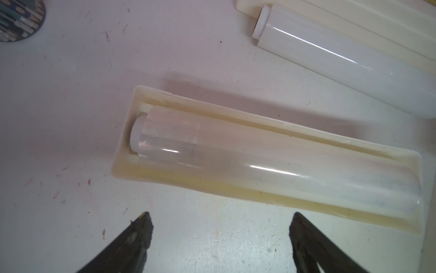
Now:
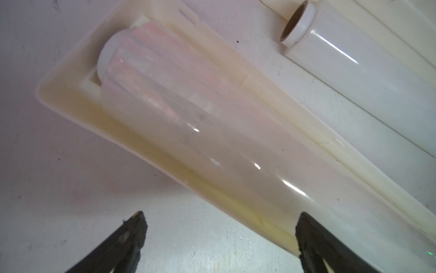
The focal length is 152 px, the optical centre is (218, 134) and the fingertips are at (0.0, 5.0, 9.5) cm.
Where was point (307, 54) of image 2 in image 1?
[272, 42]
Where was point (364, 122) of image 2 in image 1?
[333, 89]
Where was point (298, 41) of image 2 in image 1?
[261, 33]
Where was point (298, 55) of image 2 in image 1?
[266, 43]
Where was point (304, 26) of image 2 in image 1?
[262, 22]
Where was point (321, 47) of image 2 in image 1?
[278, 35]
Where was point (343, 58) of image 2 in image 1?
[296, 40]
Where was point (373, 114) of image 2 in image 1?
[340, 81]
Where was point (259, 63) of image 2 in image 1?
[238, 54]
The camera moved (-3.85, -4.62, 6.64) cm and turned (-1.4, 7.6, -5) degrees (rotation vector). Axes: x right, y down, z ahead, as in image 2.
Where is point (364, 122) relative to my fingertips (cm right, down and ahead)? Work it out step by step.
In image 1: (333, 89)
Lens distortion: small
Corrected for the turn = (333, 89) rotated by (1.4, -7.6, 5) degrees = (308, 98)
Disparity in x = 308 - 364 = -56 px
Pixels from centre = 308 - 218 = 90 px
Depth = (focal length × move right - pixels from centre × move ahead) / disparity = (152 × (-3.85) - 90 × 6.64) / (-56) = (-585.2 - 597.6) / (-56) = -1182.8 / (-56) = 21.1 cm
Right of the camera ≈ 20.2 cm
Down from the camera ≈ -1.5 cm
Offset = (right, down, depth) - fingertips = (20.2, -1.5, 21.1) - (0.0, 5.0, 9.5) = (20.2, -6.5, 11.6) cm
Between the fingers? no
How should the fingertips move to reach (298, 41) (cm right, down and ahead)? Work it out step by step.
In image 1: (261, 33)
Lens distortion: small
Corrected for the turn = (261, 33) rotated by (1.4, -7.6, 5) degrees = (249, 34)
Disparity in x = 249 - 298 = -49 px
Pixels from centre = 249 - 218 = 31 px
Depth = (focal length × move right - pixels from centre × move ahead) / disparity = (152 × (-3.85) - 31 × 6.64) / (-49) = (-585.2 - 205.84) / (-49) = -791.04 / (-49) = 16.1 cm
Right of the camera ≈ 8.5 cm
Down from the camera ≈ -9.2 cm
Offset = (right, down, depth) - fingertips = (8.5, -9.2, 16.1) - (0.0, 5.0, 9.5) = (8.5, -14.2, 6.6) cm
Between the fingers? no
